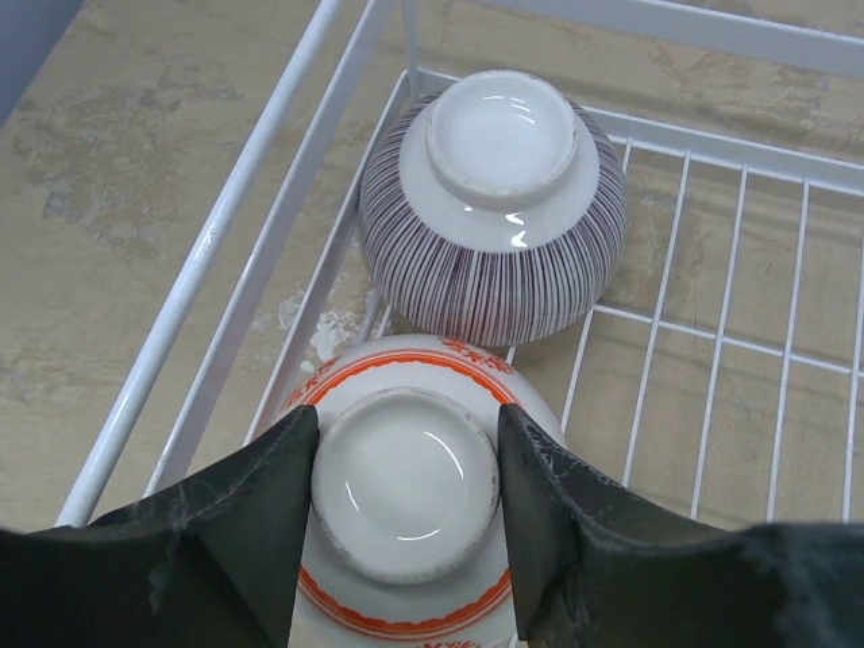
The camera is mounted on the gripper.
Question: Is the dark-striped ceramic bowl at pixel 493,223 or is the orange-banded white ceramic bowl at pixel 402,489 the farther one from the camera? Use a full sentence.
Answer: Of the dark-striped ceramic bowl at pixel 493,223 and the orange-banded white ceramic bowl at pixel 402,489, the one sitting further away is the dark-striped ceramic bowl.

